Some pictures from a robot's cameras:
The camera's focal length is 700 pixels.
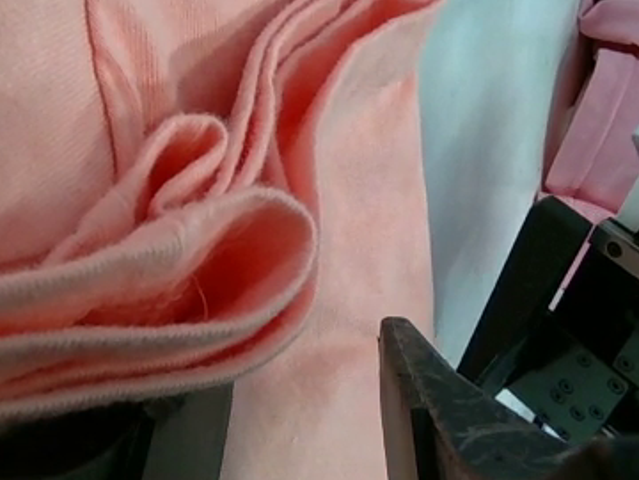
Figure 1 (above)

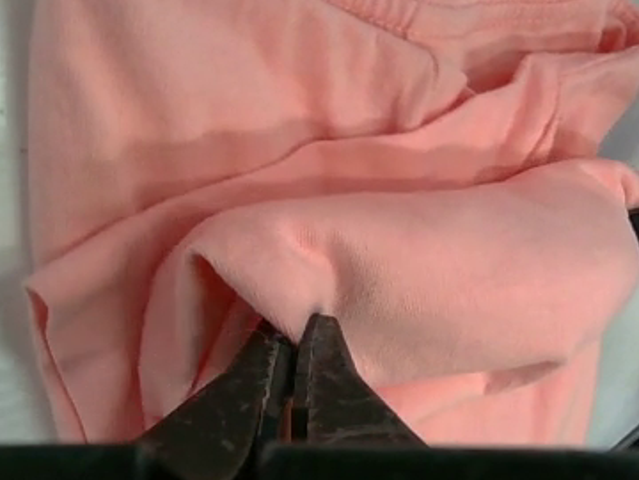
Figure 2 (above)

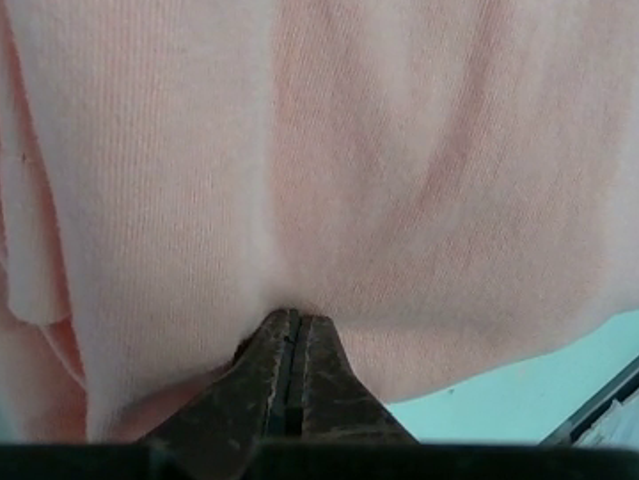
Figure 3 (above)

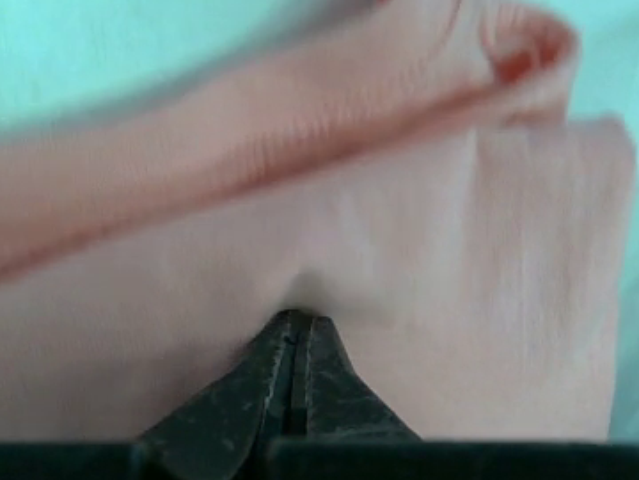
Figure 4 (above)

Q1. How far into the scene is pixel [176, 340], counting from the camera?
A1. 13.0 cm

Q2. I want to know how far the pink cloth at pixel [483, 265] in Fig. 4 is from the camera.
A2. 16.5 cm

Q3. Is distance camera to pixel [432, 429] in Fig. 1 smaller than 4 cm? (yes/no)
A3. no

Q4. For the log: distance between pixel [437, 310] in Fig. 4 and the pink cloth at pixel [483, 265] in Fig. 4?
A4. 1.6 cm

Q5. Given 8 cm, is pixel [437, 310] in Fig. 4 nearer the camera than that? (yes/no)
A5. no

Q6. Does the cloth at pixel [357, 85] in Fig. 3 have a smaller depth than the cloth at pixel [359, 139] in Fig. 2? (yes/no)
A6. yes

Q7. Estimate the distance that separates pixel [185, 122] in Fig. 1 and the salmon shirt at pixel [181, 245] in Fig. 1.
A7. 2.2 cm

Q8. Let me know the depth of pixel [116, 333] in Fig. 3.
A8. 10.3 cm

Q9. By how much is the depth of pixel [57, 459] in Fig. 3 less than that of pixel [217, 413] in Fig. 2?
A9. 5.6 cm

